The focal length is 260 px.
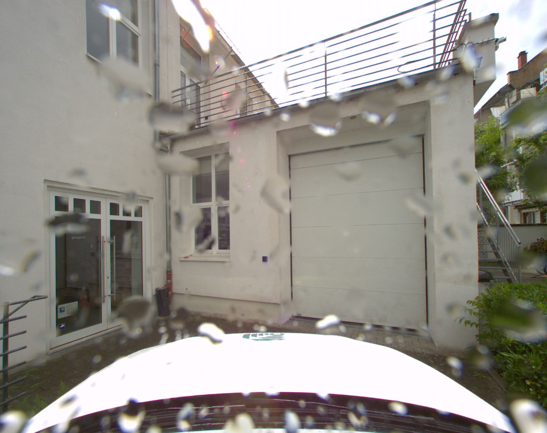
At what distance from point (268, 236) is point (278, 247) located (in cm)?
28

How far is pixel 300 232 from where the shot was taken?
5.50 metres

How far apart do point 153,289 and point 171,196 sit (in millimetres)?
2126

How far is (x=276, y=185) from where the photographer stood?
5.03m

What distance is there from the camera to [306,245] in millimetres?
5447

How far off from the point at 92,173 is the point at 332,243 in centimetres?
461

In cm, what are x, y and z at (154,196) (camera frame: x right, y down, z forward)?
(-268, -44, 571)

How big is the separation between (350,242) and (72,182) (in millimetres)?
4996

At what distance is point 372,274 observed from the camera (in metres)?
4.90

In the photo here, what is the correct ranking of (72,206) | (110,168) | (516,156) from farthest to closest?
(516,156), (110,168), (72,206)

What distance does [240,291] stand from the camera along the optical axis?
16.3ft

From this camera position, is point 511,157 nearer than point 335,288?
No

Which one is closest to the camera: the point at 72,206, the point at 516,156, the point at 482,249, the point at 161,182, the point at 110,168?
the point at 72,206

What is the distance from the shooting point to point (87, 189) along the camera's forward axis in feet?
14.3

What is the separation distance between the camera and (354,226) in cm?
509

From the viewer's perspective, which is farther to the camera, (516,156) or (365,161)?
(516,156)

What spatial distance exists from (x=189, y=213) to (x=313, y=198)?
2.95m

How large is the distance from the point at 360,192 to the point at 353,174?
1.22ft

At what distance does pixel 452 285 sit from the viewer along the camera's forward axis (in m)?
3.83

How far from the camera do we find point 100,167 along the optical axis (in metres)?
4.59

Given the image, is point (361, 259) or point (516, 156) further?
point (516, 156)

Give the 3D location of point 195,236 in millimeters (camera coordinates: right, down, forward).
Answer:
(-1876, 473, 6086)

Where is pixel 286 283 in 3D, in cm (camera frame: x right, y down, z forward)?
(25, 136, 525)
